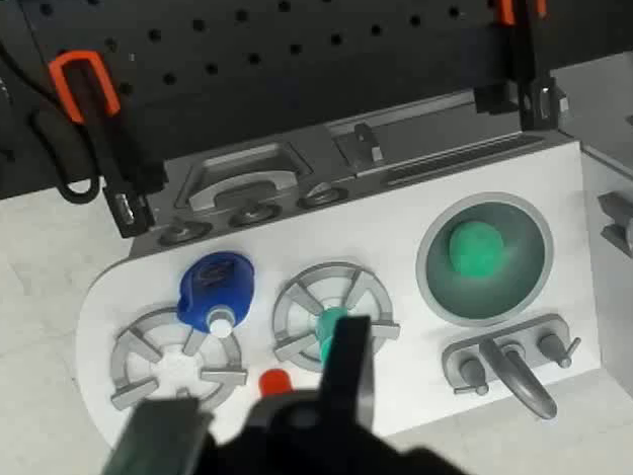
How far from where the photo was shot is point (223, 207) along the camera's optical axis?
848mm

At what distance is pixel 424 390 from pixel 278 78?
1.615 feet

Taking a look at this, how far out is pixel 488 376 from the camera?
2.793 ft

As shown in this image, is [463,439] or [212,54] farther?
[463,439]

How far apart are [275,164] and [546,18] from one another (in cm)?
48.2

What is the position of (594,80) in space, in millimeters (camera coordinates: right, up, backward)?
(381, 218, -986)

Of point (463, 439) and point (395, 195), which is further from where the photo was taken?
point (463, 439)

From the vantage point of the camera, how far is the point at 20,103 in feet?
1.60

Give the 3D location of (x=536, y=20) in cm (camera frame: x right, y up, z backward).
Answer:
(14.5, 14.4, -48.1)

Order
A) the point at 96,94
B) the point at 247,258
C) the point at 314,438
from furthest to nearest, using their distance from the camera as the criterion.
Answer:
1. the point at 247,258
2. the point at 96,94
3. the point at 314,438

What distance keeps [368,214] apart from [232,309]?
7.17 inches

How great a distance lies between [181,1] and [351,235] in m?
0.37

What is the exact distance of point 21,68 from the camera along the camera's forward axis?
1.582ft

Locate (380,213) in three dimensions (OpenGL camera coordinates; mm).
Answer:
(68, 26, -786)

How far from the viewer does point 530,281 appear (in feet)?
2.74

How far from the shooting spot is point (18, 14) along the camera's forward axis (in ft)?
1.53

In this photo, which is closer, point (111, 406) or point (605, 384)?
point (111, 406)

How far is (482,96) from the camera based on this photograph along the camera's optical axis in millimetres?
553

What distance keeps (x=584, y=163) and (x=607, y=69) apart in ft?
0.99

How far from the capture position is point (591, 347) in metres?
0.88

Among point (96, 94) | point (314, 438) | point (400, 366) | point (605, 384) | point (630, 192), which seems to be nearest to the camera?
point (314, 438)

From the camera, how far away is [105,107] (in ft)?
1.60

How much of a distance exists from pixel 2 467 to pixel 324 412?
139.8 centimetres
